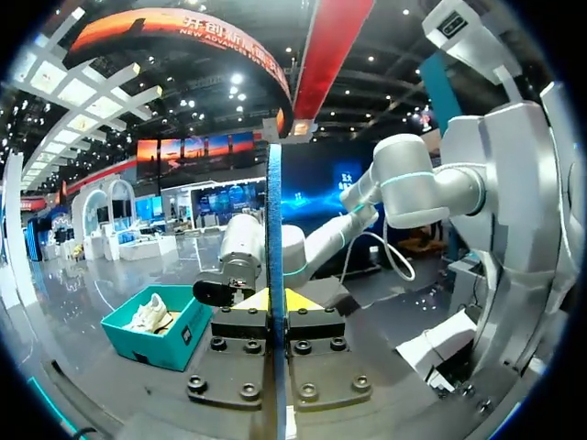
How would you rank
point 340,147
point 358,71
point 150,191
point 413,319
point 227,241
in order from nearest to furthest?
point 227,241 → point 413,319 → point 340,147 → point 358,71 → point 150,191

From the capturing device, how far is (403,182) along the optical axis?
0.30 m

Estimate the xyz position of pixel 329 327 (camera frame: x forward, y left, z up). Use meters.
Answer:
(0.078, -0.020, -0.050)

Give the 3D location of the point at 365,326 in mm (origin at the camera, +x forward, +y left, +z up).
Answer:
(538, -267, -363)

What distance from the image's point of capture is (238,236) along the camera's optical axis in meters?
0.44

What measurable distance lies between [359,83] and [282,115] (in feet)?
9.14

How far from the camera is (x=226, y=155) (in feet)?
21.82

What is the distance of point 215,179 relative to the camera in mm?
6661

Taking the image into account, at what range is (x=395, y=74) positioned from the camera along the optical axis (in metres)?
4.03

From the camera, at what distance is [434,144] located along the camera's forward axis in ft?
15.27

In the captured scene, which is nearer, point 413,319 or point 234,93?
point 413,319

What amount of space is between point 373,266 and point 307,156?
6.113 ft

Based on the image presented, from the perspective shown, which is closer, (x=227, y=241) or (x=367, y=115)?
(x=227, y=241)

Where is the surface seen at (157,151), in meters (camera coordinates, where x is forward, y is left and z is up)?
(6.016, 4.973, 2.590)

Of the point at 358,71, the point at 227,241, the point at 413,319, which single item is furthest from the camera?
the point at 358,71

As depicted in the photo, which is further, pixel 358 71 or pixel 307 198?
pixel 358 71

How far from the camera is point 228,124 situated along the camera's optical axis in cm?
653.0

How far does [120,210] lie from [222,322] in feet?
20.78

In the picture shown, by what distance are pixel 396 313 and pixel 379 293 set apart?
1.505ft

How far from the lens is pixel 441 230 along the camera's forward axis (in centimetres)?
278.9

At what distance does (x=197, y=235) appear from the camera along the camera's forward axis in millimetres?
6150

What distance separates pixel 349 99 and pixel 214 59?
475.6 centimetres

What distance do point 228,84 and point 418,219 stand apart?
593.7 cm
